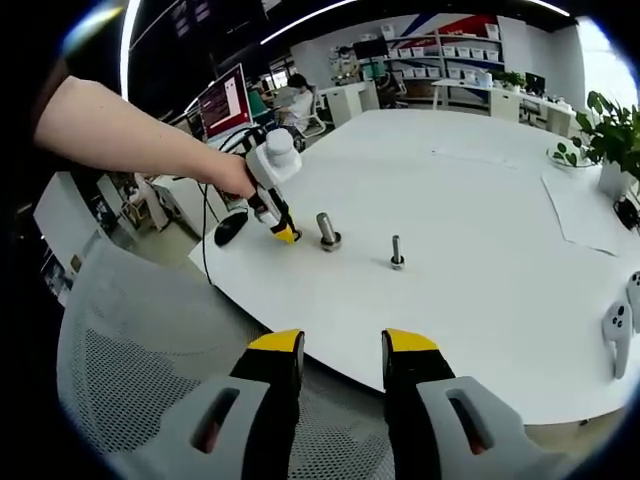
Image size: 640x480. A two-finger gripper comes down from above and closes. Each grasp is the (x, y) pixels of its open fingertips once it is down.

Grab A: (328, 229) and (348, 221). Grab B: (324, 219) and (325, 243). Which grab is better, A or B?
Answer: B

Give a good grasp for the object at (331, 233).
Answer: [[313, 237], [340, 224]]

